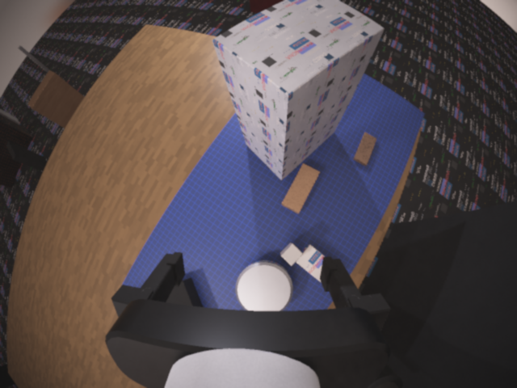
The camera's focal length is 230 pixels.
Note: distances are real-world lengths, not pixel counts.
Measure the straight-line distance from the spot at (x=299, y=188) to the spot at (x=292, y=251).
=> 10.2 centimeters
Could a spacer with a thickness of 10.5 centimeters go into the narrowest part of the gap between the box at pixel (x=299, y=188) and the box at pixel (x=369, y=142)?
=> No
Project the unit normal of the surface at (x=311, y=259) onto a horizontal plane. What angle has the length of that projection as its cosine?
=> 90°
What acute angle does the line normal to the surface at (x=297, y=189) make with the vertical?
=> 0°
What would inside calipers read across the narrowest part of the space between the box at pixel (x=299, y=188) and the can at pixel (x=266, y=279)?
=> 8.5 centimeters
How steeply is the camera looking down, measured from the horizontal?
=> 78°
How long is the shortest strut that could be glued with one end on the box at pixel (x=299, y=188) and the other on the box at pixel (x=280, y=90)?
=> 0.5 centimeters
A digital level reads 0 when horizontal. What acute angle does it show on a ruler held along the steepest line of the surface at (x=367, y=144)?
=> 0°
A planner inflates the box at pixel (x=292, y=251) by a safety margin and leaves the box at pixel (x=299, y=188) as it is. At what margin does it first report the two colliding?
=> 4.8 centimeters
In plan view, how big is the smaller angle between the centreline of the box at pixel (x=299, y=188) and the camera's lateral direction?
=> 61°
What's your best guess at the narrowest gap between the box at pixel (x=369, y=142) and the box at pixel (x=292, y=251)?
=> 17.9 centimeters
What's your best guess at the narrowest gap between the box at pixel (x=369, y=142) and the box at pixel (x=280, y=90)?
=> 5.0 centimeters
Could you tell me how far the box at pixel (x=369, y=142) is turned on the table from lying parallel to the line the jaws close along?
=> 62°
